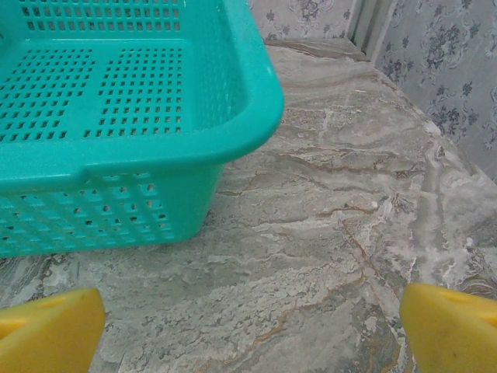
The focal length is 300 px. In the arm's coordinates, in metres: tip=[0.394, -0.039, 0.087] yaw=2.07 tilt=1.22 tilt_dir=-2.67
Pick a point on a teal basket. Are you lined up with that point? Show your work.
Teal basket: pixel (130, 97)
Spot straight below the gripper: (245, 364)
Gap right in the picture ≈ -0.107 m
Gap up in the picture ≈ 0.215 m
Picture right, in the arm's axes = (cos(yaw), sin(yaw)) = (cos(2.07), sin(2.07)) = (-0.479, 0.878)
Picture up, in the arm's axes = (-sin(yaw), cos(yaw)) = (-0.878, -0.479)
Move = gap right * picture right + gap up * picture up = -0.107 * (-0.479, 0.878) + 0.215 * (-0.878, -0.479) = (-0.138, -0.197) m
Goal = tip + move = (0.394, -0.039) + (-0.138, -0.197) = (0.256, -0.236) m
Distance to move = sqrt((-0.138)^2 + (-0.197)^2) = 0.241 m
Lined up (within 0.02 m)? 0.241 >= 0.02, so no
